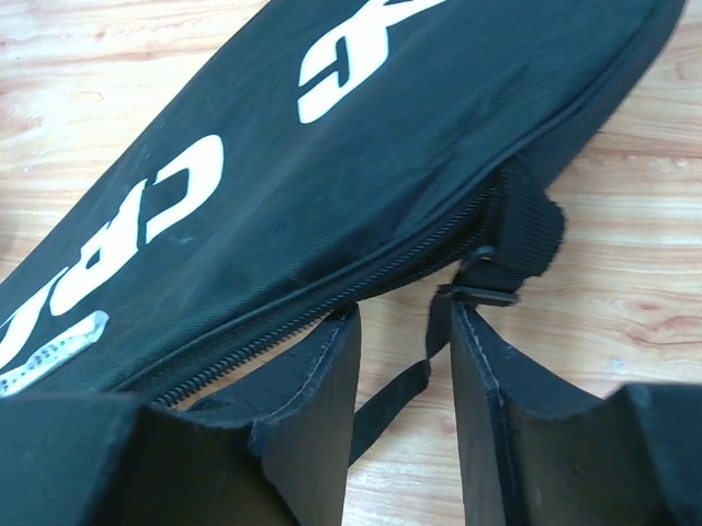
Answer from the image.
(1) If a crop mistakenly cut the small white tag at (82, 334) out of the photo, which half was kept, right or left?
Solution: right
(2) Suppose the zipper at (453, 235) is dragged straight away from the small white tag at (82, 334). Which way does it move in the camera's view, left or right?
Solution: right
